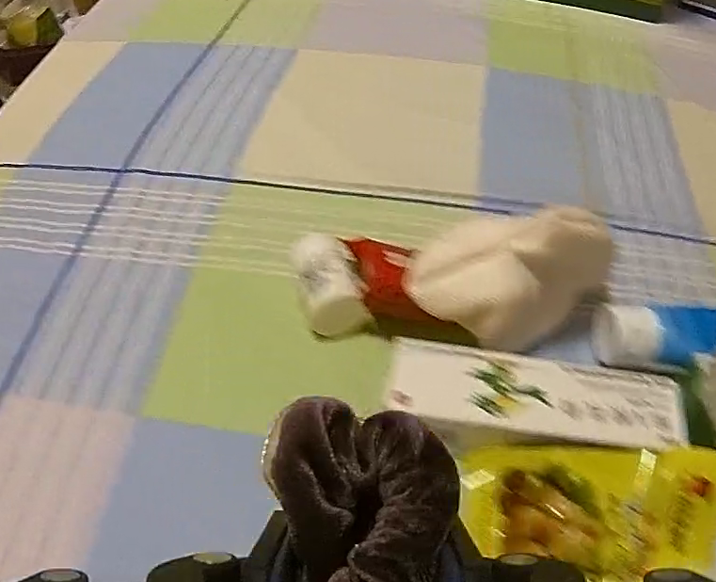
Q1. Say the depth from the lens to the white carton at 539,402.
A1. approximately 0.274 metres

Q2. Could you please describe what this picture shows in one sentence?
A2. A dark velvety scrunchie is held up close to the camera above a table where a red bottle with a white cap, a cream cloth item, a white box, a blue tube and a yellow food packet are lying.

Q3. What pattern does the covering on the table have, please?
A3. Pastel checks with thin stripes

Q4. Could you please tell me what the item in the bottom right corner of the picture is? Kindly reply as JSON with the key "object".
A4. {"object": "yellow food packet"}

